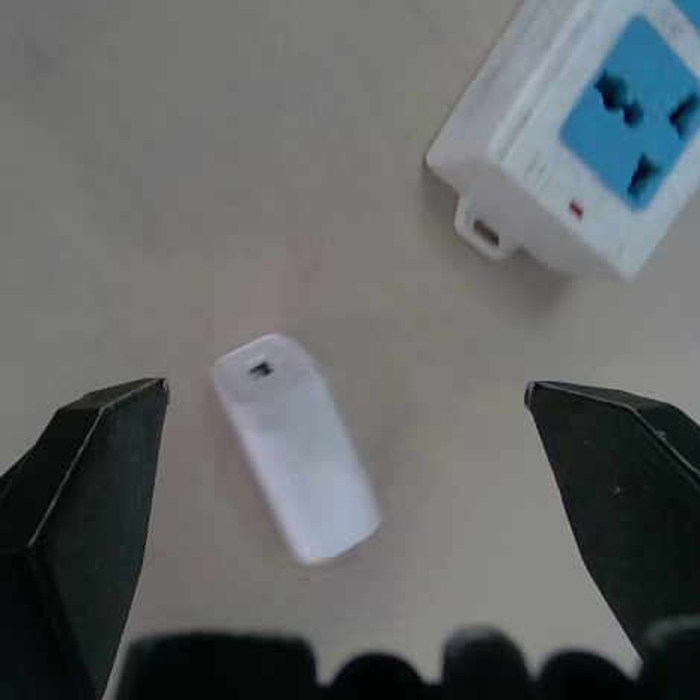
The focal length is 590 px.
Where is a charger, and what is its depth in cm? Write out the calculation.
Pixel: (297, 449)
Edge pixels: (251, 469), (344, 426)
Apparent size = sqrt((344 - 251)^2 + (469 - 426)^2) = 102 px
True size ≈ 3.0 cm
Distance from the camera = focal length * true size / apparent size = 590 * 3.0 / 102 = 17.4 cm
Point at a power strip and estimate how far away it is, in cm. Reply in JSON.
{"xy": [608, 125], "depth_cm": 15.0}
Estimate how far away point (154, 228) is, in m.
0.150
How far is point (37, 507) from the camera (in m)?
0.063
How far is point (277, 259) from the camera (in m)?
0.167
